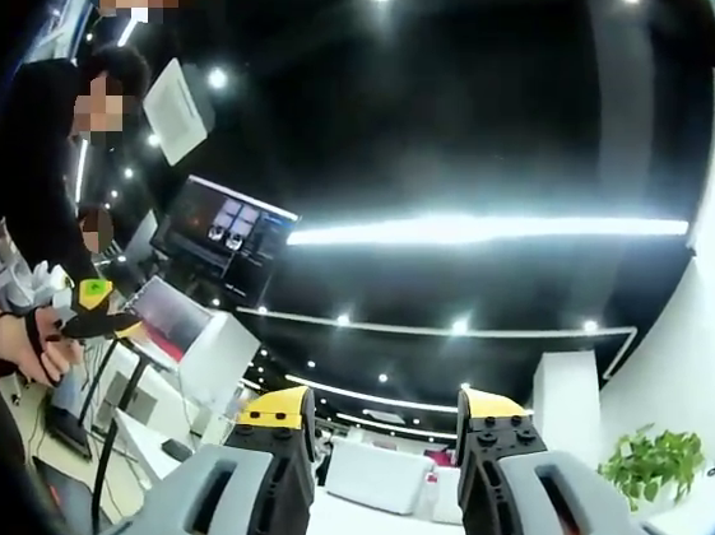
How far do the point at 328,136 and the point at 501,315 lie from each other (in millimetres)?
2677

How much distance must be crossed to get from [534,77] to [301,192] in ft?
7.952

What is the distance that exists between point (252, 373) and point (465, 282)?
518.7 cm

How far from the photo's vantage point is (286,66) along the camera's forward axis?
69.08 inches

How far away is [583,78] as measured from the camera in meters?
0.963

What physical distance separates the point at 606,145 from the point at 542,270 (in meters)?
1.389

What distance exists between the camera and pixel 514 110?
1.416m

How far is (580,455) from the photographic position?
4.780 feet

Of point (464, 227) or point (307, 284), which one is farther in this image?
point (307, 284)

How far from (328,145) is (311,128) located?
230 millimetres

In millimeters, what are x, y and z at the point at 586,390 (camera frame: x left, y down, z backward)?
(-2497, 1423, -1950)

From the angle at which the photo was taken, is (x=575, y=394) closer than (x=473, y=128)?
No

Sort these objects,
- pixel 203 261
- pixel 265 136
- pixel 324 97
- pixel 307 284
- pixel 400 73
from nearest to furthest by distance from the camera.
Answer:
pixel 203 261, pixel 400 73, pixel 324 97, pixel 265 136, pixel 307 284

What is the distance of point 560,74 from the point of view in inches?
41.23

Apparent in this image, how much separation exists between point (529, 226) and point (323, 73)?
1983 millimetres

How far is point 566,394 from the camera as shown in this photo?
2.061 metres

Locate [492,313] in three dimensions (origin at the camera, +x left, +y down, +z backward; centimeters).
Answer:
(-156.4, 55.6, -283.9)

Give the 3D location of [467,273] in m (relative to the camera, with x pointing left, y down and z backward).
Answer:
(-1.121, 0.062, -2.612)

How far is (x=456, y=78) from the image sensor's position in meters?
1.437

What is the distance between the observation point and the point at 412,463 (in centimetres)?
80.8

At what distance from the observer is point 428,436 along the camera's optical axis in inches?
188.30

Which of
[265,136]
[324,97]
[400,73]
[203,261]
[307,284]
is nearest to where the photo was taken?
[203,261]

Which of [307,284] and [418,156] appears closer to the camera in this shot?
[418,156]
